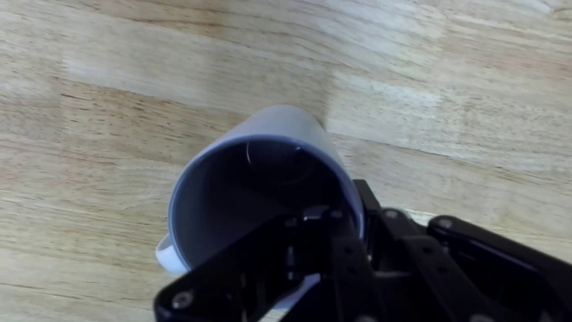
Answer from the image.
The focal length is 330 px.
1. Give the depth of pixel <412, 22> relative to the camera. Answer in centimeters.
Close to 23.4 cm.
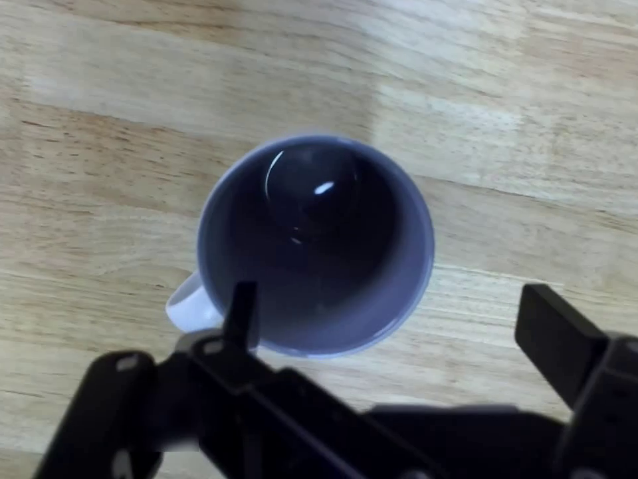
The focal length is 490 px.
2. Give the depth of pixel <17, 212> relative to the camera. Answer in centimeters.
Close to 29.6 cm.
